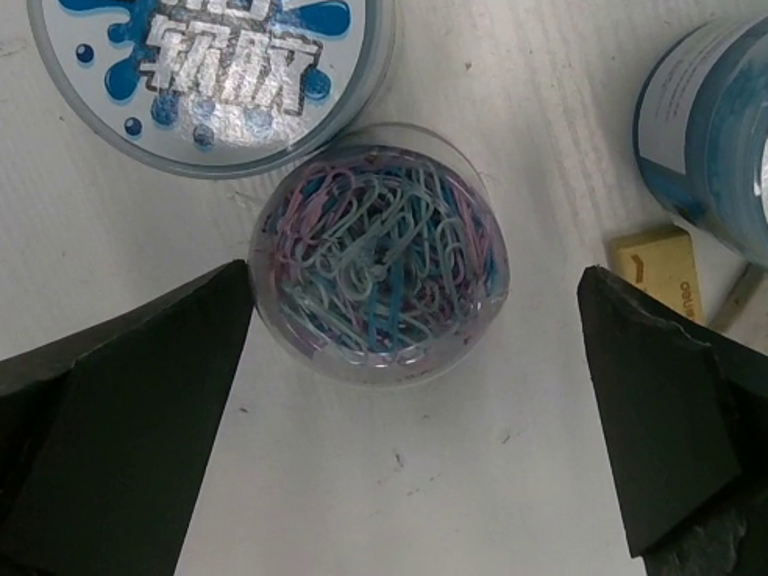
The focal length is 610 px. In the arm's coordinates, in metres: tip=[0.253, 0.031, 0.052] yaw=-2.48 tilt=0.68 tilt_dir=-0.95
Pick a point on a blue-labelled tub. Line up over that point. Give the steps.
Blue-labelled tub: at (206, 16)
Where the gripper would land: (413, 278)
Gap right in the image ≈ -0.037 m
Gap up in the image ≈ 0.058 m
Image right, in the arm's axes = (cos(yaw), sin(yaw)) = (cos(-2.48), sin(-2.48)) = (-0.789, -0.614)
Image up, in the arm's axes = (-sin(yaw), cos(yaw)) = (0.614, -0.789)
Move = gap right × image right + gap up × image up = -0.037 × (-0.789, -0.614) + 0.058 × (0.614, -0.789) = (0.065, -0.023) m
New position = tip + move = (0.253, 0.031) + (0.065, -0.023) = (0.318, 0.008) m
Length of the move = √(0.065² + (-0.023)²) = 0.069 m
Already lined up (within 0.02 m)? 0.069 ≥ 0.02, so no
